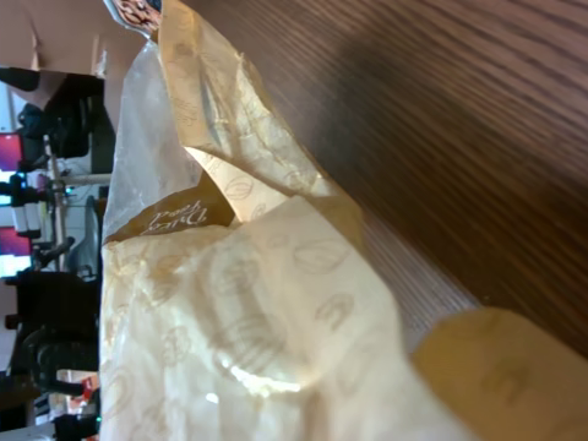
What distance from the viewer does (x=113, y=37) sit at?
0.707m

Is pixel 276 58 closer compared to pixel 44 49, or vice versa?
pixel 276 58

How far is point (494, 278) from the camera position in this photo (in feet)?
0.487

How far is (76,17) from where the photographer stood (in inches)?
28.77

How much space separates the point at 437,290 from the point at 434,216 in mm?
31

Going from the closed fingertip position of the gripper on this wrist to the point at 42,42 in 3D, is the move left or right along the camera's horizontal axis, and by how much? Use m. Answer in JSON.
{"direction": "left", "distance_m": 0.471}

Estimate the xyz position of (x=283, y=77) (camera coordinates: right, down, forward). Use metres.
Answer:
(-0.007, -0.089, 0.248)

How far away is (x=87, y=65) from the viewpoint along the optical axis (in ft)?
2.580

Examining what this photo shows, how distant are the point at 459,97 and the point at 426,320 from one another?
92 millimetres

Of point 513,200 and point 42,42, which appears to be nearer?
point 513,200

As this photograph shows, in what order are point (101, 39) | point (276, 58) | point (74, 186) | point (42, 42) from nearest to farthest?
point (276, 58) < point (42, 42) < point (101, 39) < point (74, 186)

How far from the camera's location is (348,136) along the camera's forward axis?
0.205m

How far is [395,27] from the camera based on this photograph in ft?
0.573

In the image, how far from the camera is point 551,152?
129mm

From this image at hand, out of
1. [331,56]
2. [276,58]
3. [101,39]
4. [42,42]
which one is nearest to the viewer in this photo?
[331,56]

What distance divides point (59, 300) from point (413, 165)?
323mm

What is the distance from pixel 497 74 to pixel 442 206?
5.2cm

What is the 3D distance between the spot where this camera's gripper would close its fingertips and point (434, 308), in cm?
10.0

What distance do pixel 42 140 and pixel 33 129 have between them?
0.096 meters

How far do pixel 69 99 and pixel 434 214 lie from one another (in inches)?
128.46

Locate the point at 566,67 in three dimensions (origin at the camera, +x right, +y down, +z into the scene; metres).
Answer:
(0.082, -0.046, 0.124)

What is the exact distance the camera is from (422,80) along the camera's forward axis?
0.166 metres

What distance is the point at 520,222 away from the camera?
13.9 cm

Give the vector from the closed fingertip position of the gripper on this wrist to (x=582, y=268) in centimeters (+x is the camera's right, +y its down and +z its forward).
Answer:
(9.3, -2.0, 3.1)

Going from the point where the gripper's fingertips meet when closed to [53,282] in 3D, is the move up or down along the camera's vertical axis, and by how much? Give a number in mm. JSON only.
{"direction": "down", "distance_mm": 22}

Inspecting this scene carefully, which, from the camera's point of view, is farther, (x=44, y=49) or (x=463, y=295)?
(x=44, y=49)

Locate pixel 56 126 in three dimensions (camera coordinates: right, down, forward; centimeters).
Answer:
(-173.6, -68.6, 279.7)
